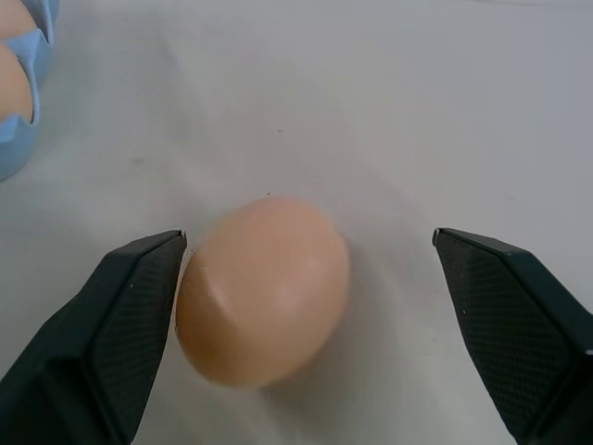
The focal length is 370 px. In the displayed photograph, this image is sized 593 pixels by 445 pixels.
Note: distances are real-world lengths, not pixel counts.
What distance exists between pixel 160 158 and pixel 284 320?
97 mm

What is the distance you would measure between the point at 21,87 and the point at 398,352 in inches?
5.99

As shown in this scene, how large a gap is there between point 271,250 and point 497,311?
2.02 inches

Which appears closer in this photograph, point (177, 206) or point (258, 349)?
point (258, 349)

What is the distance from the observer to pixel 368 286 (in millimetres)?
109

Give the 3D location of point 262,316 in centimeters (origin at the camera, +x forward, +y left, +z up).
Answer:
(8.4, 0.7, -2.2)

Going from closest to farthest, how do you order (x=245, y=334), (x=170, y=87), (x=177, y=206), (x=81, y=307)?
(x=81, y=307) → (x=245, y=334) → (x=177, y=206) → (x=170, y=87)

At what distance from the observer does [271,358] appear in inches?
3.38

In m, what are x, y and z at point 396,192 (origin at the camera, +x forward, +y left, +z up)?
(0.143, -0.041, 0.011)

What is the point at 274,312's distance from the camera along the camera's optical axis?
3.37 inches

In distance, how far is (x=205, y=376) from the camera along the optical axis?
8.3 centimetres

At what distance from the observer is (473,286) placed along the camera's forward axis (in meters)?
0.08

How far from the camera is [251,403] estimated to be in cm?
9.3

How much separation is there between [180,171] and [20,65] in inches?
2.60

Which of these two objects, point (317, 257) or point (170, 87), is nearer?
point (317, 257)

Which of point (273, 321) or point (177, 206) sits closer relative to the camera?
point (273, 321)

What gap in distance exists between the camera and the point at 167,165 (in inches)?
5.89

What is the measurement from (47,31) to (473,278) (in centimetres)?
18.5

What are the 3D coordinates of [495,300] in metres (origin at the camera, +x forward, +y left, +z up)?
(0.074, -0.041, -0.016)

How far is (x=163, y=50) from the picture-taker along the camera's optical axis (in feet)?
0.60

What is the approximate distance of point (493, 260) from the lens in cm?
7.4

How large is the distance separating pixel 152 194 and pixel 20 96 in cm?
5.5

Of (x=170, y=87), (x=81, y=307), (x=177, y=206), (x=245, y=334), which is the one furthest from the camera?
(x=170, y=87)
